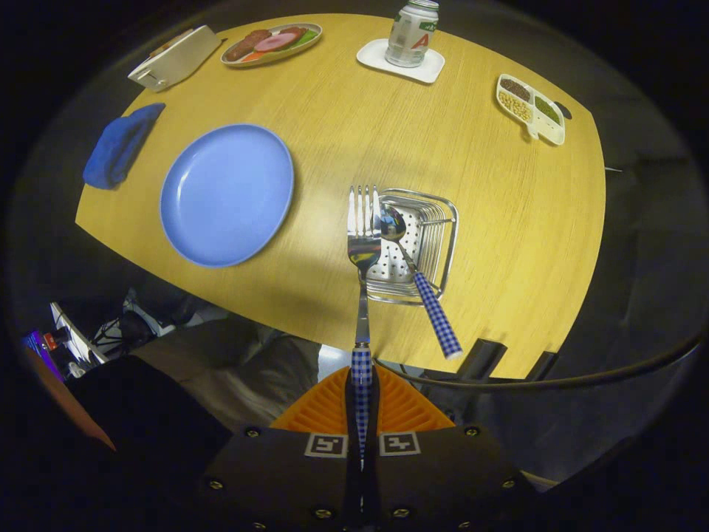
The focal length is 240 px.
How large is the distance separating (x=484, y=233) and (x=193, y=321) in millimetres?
1008

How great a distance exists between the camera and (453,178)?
0.28 m

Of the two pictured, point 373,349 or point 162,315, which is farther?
point 162,315

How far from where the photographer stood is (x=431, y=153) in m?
0.28

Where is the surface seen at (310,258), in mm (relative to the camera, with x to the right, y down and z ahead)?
(-55, -10, 300)

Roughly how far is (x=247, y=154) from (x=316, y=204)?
12.9 centimetres

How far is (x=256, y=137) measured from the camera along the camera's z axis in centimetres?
25.8

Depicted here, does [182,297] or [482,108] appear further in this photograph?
[182,297]

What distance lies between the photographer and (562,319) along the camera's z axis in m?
0.29

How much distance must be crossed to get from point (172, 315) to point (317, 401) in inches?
36.15

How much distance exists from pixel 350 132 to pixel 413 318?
29.6 centimetres

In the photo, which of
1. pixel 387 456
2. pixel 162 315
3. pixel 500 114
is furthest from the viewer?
pixel 162 315

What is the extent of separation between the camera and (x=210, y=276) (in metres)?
0.31

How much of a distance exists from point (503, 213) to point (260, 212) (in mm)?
321

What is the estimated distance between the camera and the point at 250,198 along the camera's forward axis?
28.3cm

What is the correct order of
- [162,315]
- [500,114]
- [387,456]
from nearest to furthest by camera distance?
[387,456]
[500,114]
[162,315]

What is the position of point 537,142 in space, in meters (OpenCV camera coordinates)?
(0.293, -0.238, 0.257)

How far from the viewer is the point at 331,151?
280 millimetres

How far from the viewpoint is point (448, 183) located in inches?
10.99

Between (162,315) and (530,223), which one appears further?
(162,315)

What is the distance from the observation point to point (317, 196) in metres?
0.29

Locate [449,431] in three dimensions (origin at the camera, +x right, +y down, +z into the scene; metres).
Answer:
(0.033, 0.066, 0.061)

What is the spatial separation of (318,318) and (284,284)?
0.222 ft
